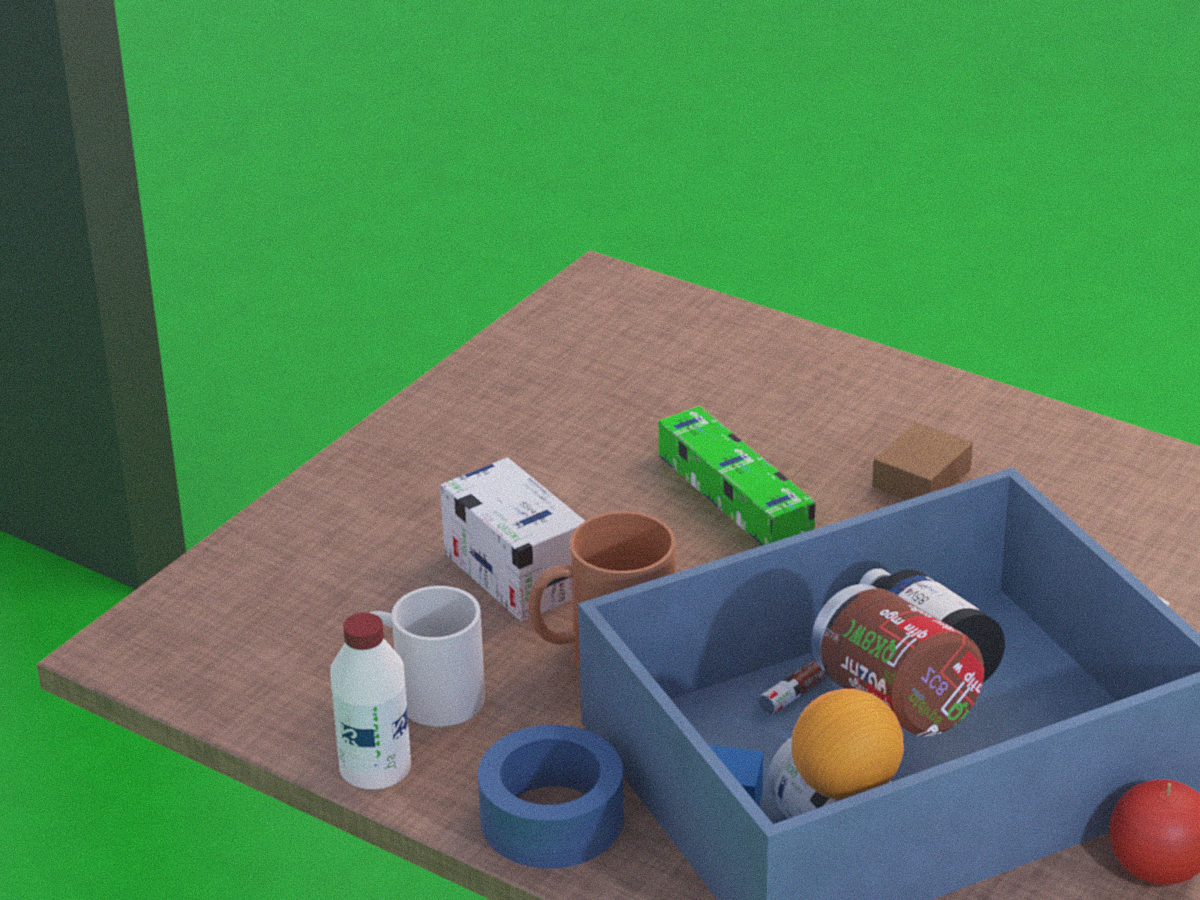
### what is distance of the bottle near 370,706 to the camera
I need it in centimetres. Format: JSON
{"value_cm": 204}

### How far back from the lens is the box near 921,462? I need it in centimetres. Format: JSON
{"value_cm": 239}

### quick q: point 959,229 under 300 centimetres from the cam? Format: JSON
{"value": false}

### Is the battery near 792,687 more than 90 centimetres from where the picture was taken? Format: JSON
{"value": true}

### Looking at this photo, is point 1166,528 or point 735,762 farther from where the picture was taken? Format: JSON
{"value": "point 1166,528"}

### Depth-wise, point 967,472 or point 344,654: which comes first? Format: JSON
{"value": "point 344,654"}

